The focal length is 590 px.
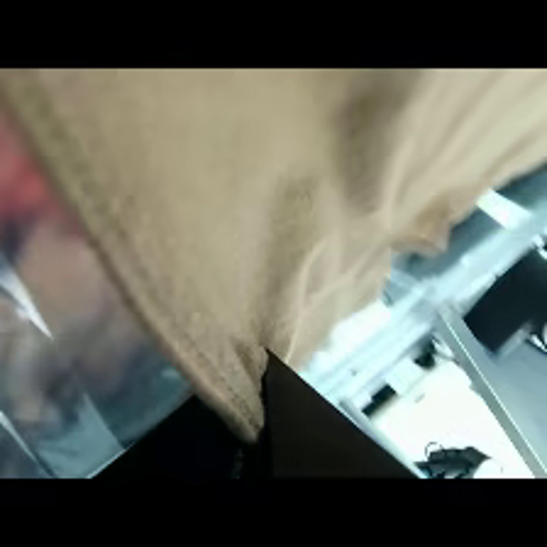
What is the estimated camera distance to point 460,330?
0.620 m

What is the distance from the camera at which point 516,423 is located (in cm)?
56.7

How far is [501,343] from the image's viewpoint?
2.471ft

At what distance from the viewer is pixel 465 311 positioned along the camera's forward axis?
2.552 feet

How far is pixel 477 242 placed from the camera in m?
0.584

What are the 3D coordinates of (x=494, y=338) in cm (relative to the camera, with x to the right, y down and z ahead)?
(31.1, 7.2, 76.0)

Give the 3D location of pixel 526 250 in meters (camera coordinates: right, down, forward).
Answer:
(0.340, -0.041, 0.735)

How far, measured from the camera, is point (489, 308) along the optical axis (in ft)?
2.464

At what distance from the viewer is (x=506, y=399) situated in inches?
22.92

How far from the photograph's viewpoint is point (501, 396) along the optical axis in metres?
0.581

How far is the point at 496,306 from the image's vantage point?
74.0 cm

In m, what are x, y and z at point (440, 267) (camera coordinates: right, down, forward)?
(0.171, -0.014, 0.541)
